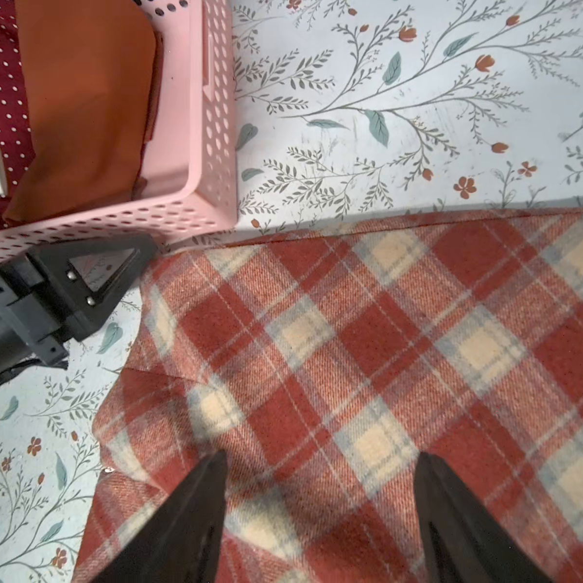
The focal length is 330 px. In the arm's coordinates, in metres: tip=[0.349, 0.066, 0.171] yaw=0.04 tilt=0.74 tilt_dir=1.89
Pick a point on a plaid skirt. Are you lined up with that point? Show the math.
Plaid skirt: pixel (453, 353)
Spot straight below the gripper: (382, 411)
Gap right in the picture ≈ 0.056 m
Gap up in the picture ≈ 0.042 m
Picture right, in the arm's axes = (cos(yaw), sin(yaw)) = (cos(0.04), sin(0.04)) = (0.999, 0.040)
Picture up, in the arm's axes = (-sin(yaw), cos(yaw)) = (-0.040, 0.999)
Move = gap right × picture right + gap up × picture up = 0.056 × (0.999, 0.040) + 0.042 × (-0.040, 0.999) = (0.054, 0.044) m
Target = tip + move = (0.349, 0.066) + (0.054, 0.044) = (0.403, 0.110) m
Distance to move = √(0.054² + 0.044²) = 0.070 m
Lined up (within 0.02 m)? 0.070 ≥ 0.02, so no
